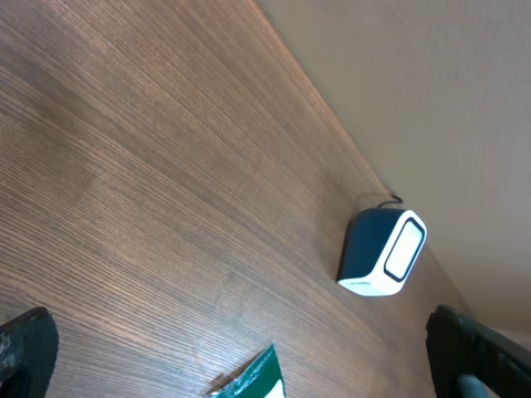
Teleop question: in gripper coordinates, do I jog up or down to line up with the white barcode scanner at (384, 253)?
Down.
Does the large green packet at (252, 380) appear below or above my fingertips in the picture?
Below.
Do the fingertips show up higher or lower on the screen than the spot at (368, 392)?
Higher.
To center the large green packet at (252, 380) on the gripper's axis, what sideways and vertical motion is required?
Right 0.4 inches and down 10.3 inches.
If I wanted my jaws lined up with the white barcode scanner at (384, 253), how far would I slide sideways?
Right 7.1 inches.
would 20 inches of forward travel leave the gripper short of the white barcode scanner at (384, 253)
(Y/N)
N.
